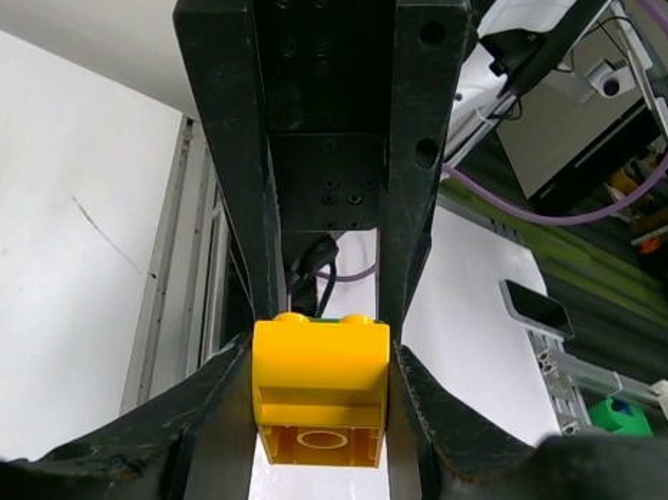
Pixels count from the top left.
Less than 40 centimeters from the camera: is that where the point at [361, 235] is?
No.
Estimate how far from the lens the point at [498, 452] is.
About 7.4 centimeters.
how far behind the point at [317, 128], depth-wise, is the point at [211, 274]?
About 38.9 centimeters.
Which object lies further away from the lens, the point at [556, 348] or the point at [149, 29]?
The point at [556, 348].
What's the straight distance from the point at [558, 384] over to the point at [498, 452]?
About 81.0 centimeters.
